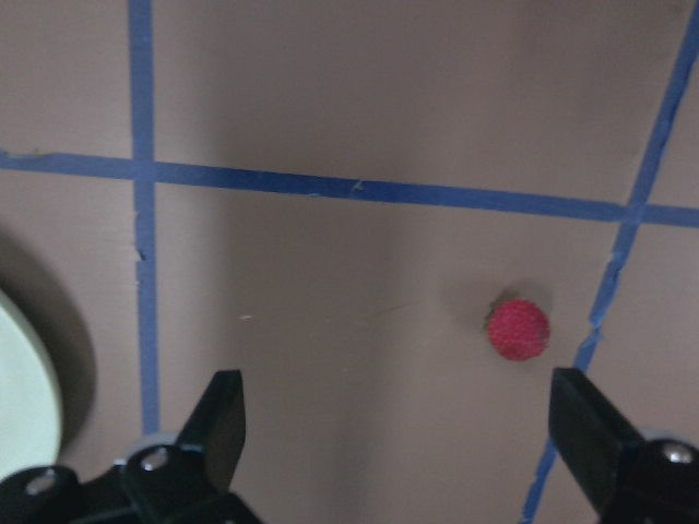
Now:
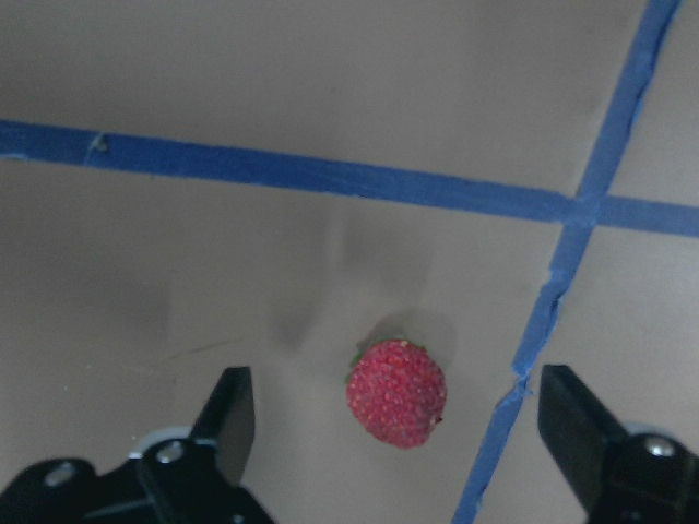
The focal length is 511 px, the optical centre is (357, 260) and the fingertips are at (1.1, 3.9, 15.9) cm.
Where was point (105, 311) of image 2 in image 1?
[346, 285]
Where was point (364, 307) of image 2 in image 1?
[494, 279]
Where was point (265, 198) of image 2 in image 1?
[444, 213]
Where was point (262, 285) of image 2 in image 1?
[436, 267]
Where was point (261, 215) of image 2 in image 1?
[441, 224]
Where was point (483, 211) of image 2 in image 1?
[569, 216]
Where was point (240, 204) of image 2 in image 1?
[430, 217]
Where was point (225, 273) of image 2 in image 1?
[416, 259]
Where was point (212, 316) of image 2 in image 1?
[405, 286]
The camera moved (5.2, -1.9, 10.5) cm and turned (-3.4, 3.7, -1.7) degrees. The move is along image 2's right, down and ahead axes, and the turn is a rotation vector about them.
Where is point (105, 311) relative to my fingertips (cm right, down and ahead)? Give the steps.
In image 1: (346, 285)
Lens distortion: small
Corrected for the turn = (346, 285) rotated by (3.4, -3.7, 1.7) degrees = (313, 254)
Shift in x = 313 - 105 = 208 px
Pixels from centre = 313 - 357 = -44 px
Depth = (focal length · move right - pixels from centre · move ahead) / shift = (511 · 5.2 - (-44) · 10.5) / 208 = (2657.2 - (-462)) / 208 = 3119.2 / 208 = 15.0 cm
Right of the camera = (x - centre x) · depth / focal length = (105 - 357) · 15.0 / 511 = -7.4 cm
Down from the camera = (y - centre y) · depth / focal length = (311 - 260) · 15.0 / 511 = 1.5 cm
From the fingertips = (right, down, depth) - fingertips = (-7.4, 1.5, 15.0) - (1.1, 3.9, 15.9) = (-8.5, -2.4, -0.9) cm
Would closing now pinch that exact spot? no
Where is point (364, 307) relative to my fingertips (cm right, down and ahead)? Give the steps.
In image 1: (494, 279)
Lens distortion: small
Corrected for the turn = (494, 279) rotated by (3.4, -3.7, 1.7) degrees = (459, 252)
Shift in x = 459 - 364 = 95 px
Pixels from centre = 459 - 357 = 102 px
Depth = (focal length · move right - pixels from centre · move ahead) / shift = (511 · 5.2 - 102 · 10.5) / 95 = (2657.2 - 1071) / 95 = 1586.2 / 95 = 16.7 cm
Right of the camera = (x - centre x) · depth / focal length = (364 - 357) · 16.7 / 511 = 0.2 cm
Down from the camera = (y - centre y) · depth / focal length = (307 - 260) · 16.7 / 511 = 1.5 cm
From the fingertips = (right, down, depth) - fingertips = (0.2, 1.5, 16.7) - (1.1, 3.9, 15.9) = (-0.9, -2.4, 0.8) cm
Would closing now pinch that exact spot? no
